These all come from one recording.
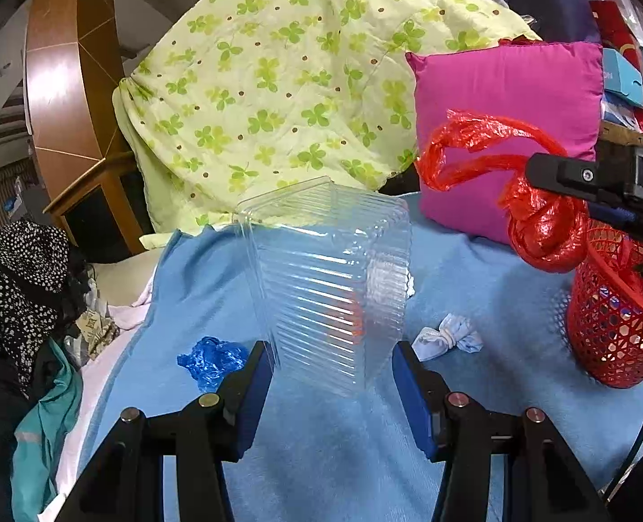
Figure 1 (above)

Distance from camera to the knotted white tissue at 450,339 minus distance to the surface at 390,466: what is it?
Approximately 8.5 cm.

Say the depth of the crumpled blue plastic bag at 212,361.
Approximately 31.6 cm.

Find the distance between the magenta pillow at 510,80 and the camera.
27.3 cm.

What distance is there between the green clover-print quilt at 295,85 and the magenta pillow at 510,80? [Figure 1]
Best guess: 79.3 cm.

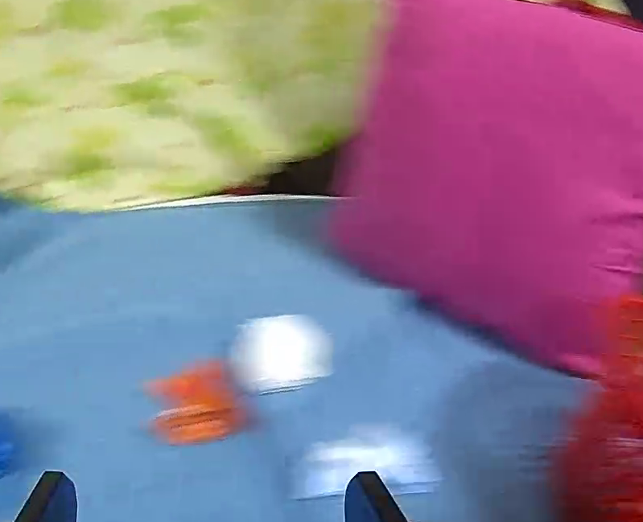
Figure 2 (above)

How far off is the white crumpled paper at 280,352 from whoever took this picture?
I'd say 36.9 cm.

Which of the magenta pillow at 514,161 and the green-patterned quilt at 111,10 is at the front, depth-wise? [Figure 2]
The magenta pillow is in front.

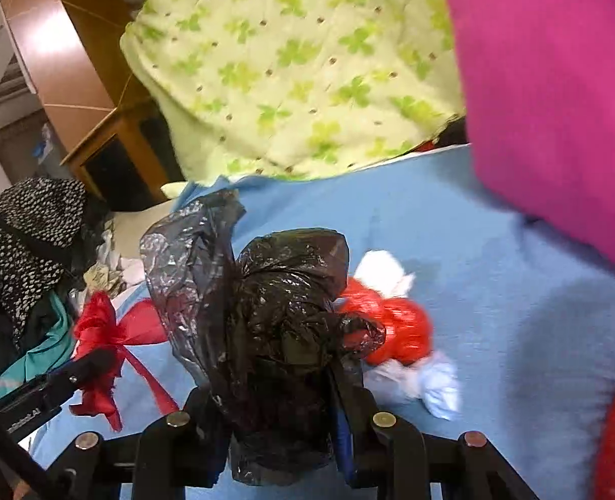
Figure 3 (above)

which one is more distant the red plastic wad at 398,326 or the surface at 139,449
The red plastic wad at 398,326 is more distant.

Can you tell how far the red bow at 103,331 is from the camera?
It's roughly 19.5 cm from the lens.

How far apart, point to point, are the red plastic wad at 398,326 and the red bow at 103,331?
Around 23.0 cm, point to point.

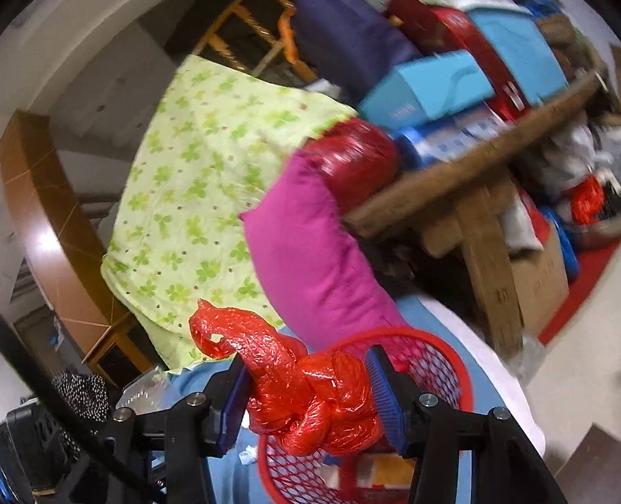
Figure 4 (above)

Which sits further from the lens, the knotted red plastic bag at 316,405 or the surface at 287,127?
The more distant is the surface at 287,127.

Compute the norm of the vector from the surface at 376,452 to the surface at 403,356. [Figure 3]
Somewhere around 17.4 cm.

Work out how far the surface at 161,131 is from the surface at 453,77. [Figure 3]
99.1 cm

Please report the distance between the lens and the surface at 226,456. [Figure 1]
The camera is 5.8 cm from the surface at 226,456.

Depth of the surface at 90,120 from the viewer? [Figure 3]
About 86.3 cm from the camera.

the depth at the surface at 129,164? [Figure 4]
The camera is 296.5 cm from the surface at 129,164.

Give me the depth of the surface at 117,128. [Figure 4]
About 232.2 cm from the camera.

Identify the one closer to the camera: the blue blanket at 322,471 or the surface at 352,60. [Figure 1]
The blue blanket at 322,471 is closest.

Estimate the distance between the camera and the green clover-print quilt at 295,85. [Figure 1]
It's roughly 86.2 cm from the lens.

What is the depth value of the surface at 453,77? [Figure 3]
Around 59.9 cm.

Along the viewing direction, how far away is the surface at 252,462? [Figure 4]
About 36.4 cm from the camera.

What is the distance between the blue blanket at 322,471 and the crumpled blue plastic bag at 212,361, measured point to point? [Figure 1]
Looks like 19.3 cm.

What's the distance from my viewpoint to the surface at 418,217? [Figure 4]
Roughly 43.0 cm.

